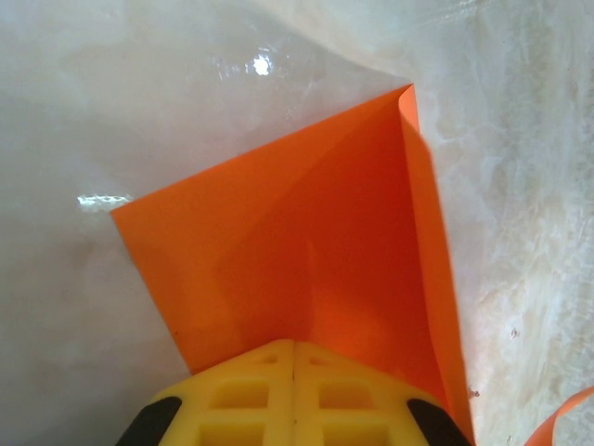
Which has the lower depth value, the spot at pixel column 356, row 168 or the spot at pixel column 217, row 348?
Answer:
the spot at pixel column 217, row 348
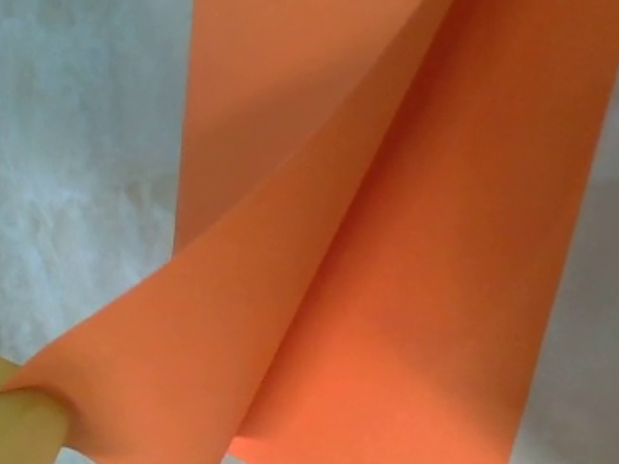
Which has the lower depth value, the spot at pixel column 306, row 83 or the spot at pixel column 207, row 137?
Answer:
the spot at pixel column 306, row 83
